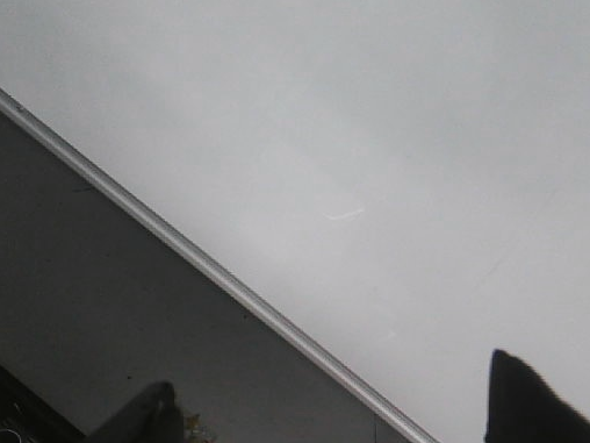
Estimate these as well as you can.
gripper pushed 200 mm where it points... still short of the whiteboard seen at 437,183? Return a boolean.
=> True
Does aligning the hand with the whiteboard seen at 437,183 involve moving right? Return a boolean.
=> True
